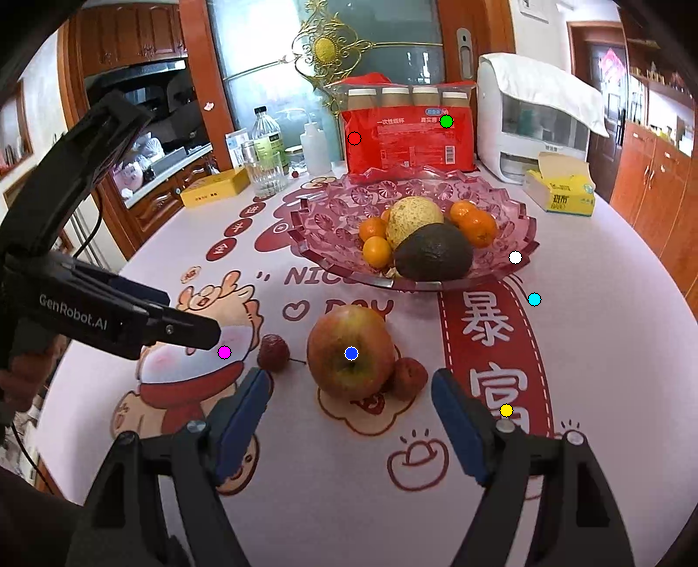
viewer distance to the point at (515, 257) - 7.9 in
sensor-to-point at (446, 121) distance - 16.8 in
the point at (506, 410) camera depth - 6.9 in
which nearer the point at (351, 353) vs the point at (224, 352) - The point at (351, 353)
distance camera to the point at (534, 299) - 9.7 in
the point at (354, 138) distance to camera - 18.0 in
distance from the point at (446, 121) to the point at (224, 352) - 22.0 in
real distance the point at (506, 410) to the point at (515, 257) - 5.1 in
